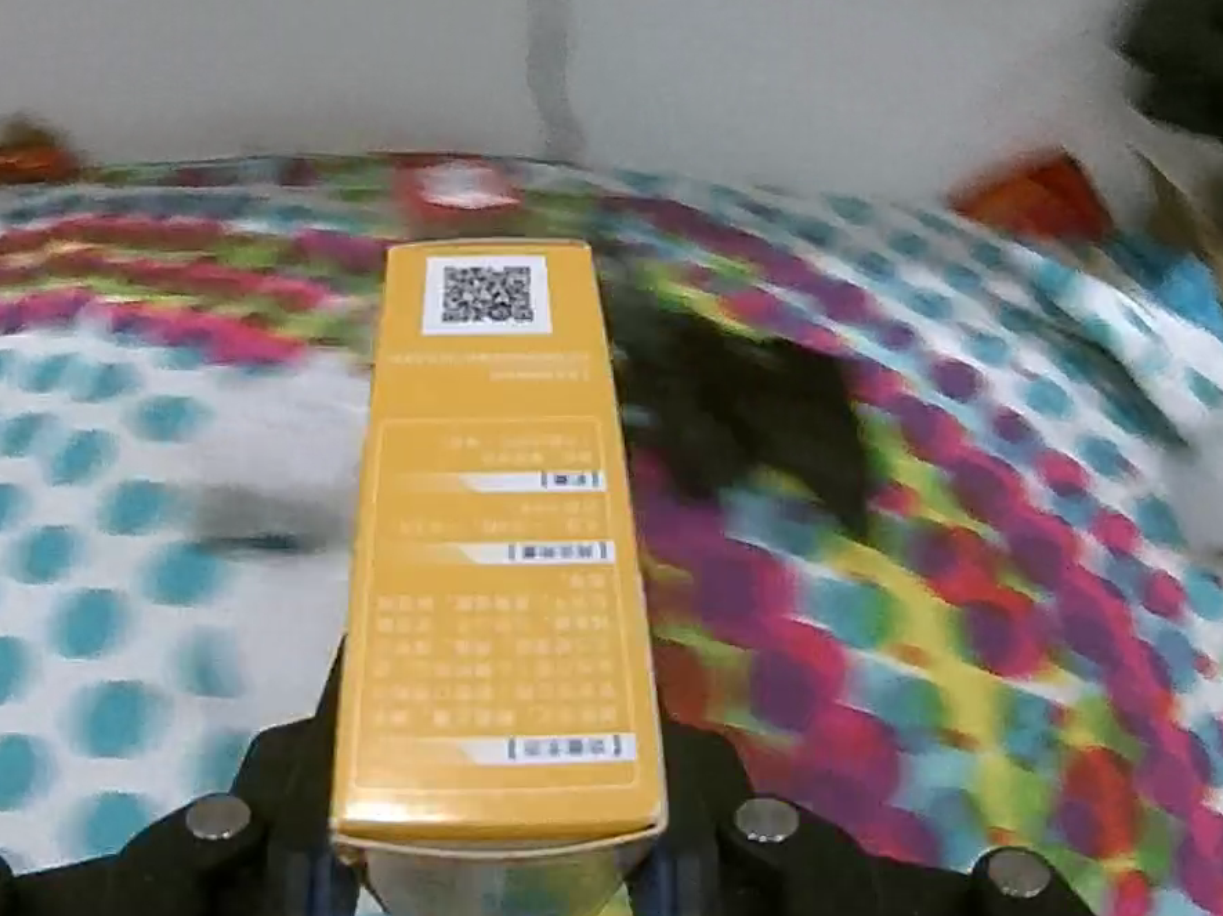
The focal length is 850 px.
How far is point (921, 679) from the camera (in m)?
0.20
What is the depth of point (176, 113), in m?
0.43
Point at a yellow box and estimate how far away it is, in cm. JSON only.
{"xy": [499, 756], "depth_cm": 7.6}
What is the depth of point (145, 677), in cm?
21.0
